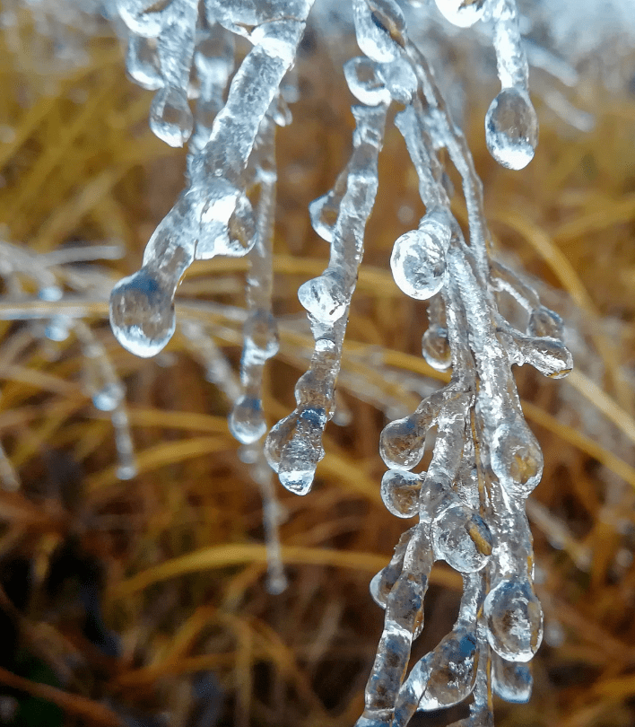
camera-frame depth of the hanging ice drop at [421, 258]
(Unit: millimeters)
105 mm
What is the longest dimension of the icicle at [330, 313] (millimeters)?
45 mm
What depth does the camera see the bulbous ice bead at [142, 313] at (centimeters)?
9.8 cm
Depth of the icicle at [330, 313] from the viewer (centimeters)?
11.0 cm
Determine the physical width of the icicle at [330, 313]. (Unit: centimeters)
0.5 cm
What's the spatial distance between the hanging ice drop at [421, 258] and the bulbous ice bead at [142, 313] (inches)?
1.2 in
